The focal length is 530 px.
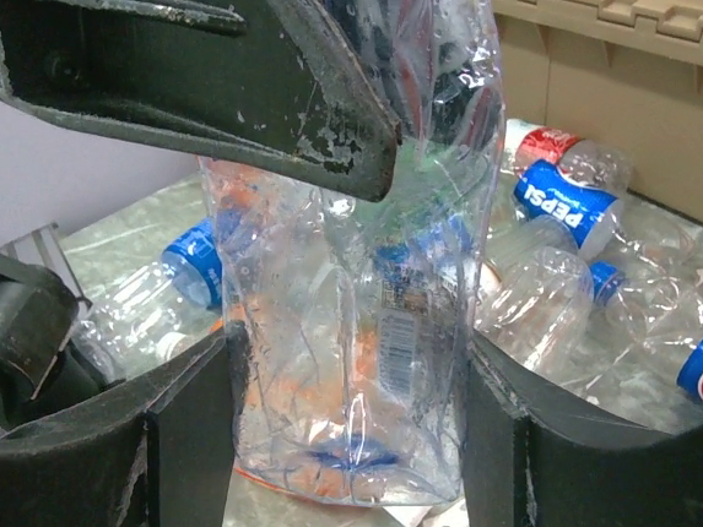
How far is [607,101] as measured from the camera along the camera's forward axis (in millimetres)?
461

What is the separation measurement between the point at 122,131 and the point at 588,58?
44.9 centimetres

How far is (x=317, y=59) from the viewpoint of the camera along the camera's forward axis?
0.312 feet

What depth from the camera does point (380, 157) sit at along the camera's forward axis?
0.314 ft

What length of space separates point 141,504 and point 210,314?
1.319ft

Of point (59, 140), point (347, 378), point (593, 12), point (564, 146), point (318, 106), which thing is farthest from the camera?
point (59, 140)

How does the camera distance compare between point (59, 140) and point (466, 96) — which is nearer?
point (466, 96)

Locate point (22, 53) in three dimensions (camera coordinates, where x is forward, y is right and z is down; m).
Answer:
(0.110, -0.067, -0.043)

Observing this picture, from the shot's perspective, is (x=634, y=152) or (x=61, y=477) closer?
(x=61, y=477)

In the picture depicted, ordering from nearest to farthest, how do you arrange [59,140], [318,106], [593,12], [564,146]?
[318,106], [593,12], [564,146], [59,140]

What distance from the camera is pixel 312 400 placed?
5.19 inches

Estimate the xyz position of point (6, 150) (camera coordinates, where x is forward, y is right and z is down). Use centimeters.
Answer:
(56.2, -35.6, -11.7)

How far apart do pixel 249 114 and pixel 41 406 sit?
32.4cm

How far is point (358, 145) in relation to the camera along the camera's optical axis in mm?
97

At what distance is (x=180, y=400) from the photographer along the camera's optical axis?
0.323 ft

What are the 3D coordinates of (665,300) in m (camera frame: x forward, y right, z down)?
(0.353, 0.215, 0.026)

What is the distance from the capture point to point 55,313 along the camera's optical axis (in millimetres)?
341

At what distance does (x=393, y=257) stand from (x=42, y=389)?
0.320 m

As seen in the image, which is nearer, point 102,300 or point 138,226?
point 102,300

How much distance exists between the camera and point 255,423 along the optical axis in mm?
138

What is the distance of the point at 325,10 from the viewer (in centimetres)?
9.3

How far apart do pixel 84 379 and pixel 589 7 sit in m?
0.467

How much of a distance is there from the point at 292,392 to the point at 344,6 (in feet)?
0.287
